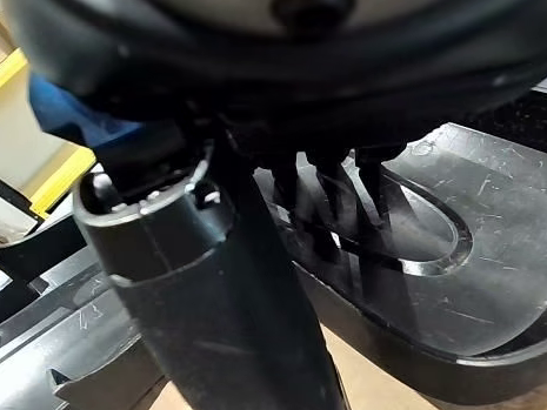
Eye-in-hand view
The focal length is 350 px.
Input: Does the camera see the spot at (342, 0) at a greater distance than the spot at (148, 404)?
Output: Nope.
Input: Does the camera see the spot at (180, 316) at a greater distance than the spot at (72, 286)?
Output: Nope.
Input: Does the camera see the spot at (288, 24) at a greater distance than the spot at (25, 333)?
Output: Nope.
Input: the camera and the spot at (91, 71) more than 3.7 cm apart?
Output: Yep.
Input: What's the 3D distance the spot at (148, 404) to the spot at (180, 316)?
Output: Roughly 14.8 cm.
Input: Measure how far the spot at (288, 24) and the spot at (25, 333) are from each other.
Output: Roughly 26.2 cm.
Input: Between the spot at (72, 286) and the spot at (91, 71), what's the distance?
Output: Roughly 22.7 cm.
